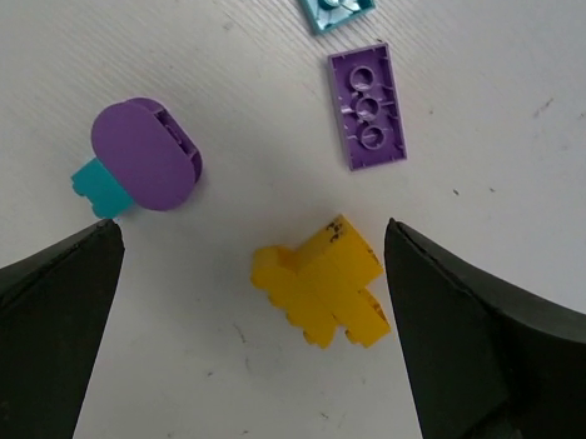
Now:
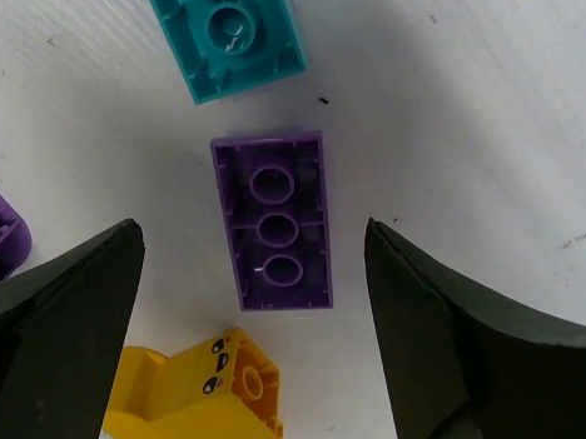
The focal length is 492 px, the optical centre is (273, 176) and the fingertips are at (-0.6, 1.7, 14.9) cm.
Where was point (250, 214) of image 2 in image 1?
[350, 101]
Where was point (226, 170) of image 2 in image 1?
[337, 72]
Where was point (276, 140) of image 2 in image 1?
[363, 49]
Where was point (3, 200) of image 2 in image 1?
[187, 138]
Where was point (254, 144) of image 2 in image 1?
[353, 53]
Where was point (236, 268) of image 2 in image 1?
[344, 142]
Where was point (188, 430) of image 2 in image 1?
[324, 275]
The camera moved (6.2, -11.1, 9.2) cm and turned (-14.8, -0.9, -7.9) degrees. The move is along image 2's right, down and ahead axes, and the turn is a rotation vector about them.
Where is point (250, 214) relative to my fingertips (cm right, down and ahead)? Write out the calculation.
Match in image 1: (350, 101)
Lens distortion: small
Corrected for the turn = (350, 101) rotated by (14.8, 0.9, 7.9) degrees = (384, -24)
Shift in y = -24 - 214 = -238 px
Pixels from centre = -24 - 176 = -200 px
Depth = (focal length * move down - pixels from centre * move ahead) / shift = (492 * (-11.1) - (-200) * 9.2) / (-238) = (-5461.2 - (-1840)) / (-238) = -3621.2 / (-238) = 15.2 cm
Right of the camera = (x - centre x) * depth / focal length = (250 - 273) * 15.2 / 492 = -0.7 cm
Down from the camera = (y - centre y) * depth / focal length = (214 - 176) * 15.2 / 492 = 1.2 cm
From the fingertips = (right, down, depth) - fingertips = (-0.7, 1.2, 15.2) - (-0.6, 1.7, 14.9) = (-0.1, -0.5, 0.3) cm
Between the fingers? maybe
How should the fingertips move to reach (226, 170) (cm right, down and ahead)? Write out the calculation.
Match in image 1: (337, 72)
Lens distortion: small
Corrected for the turn = (337, 72) rotated by (14.8, 0.9, 7.9) degrees = (376, -60)
Shift in y = -60 - 170 = -230 px
Pixels from centre = -60 - 176 = -236 px
Depth = (focal length * move down - pixels from centre * move ahead) / shift = (492 * (-11.1) - (-236) * 9.2) / (-230) = (-5461.2 - (-2171.2)) / (-230) = -3290 / (-230) = 14.3 cm
Right of the camera = (x - centre x) * depth / focal length = (226 - 273) * 14.3 / 492 = -1.4 cm
Down from the camera = (y - centre y) * depth / focal length = (170 - 176) * 14.3 / 492 = -0.2 cm
From the fingertips = (right, down, depth) - fingertips = (-1.4, -0.2, 14.3) - (-0.6, 1.7, 14.9) = (-0.8, -1.9, -0.6) cm
Between the fingers? maybe
